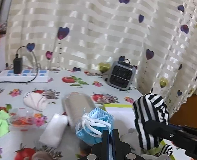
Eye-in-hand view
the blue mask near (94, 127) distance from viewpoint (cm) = 12
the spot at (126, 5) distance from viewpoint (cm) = 54
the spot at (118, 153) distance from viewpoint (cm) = 7
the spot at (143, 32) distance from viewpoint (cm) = 63
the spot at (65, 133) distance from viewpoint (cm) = 28
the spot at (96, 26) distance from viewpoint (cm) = 56
